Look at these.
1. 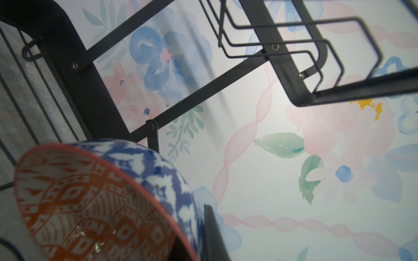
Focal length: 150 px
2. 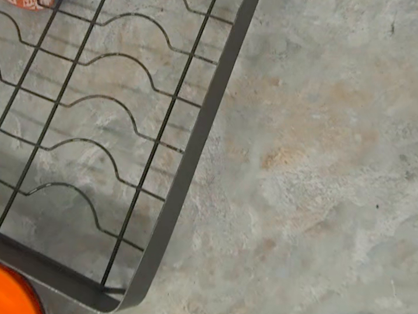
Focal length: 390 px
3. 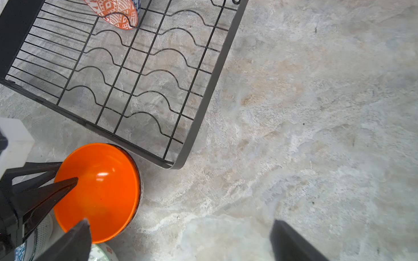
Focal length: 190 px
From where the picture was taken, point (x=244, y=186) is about 28.3 cm away.
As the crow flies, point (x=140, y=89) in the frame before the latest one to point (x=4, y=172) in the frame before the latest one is 13.0 cm.
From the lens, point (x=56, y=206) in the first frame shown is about 10.2 cm away.
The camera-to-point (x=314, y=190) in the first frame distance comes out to 27.5 cm.
